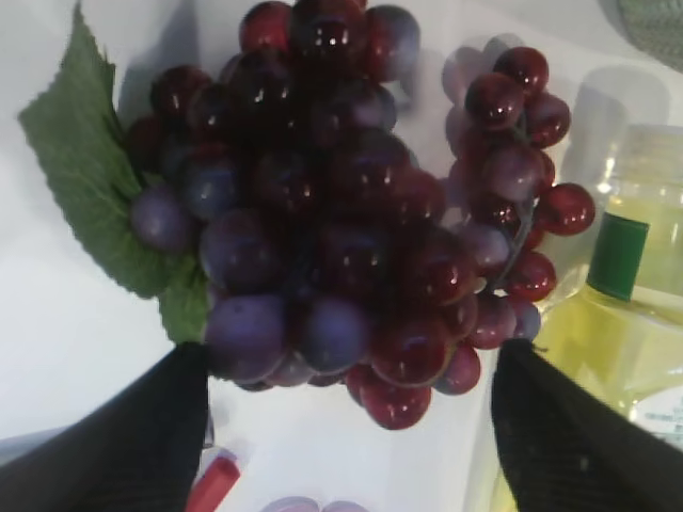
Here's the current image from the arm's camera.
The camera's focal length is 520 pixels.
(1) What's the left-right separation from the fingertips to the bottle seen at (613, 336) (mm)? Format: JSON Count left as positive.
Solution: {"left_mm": -87}
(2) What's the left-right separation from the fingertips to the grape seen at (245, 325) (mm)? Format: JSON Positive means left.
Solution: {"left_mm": 22}
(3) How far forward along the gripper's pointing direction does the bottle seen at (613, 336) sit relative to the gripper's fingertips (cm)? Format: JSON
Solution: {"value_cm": 5.2}
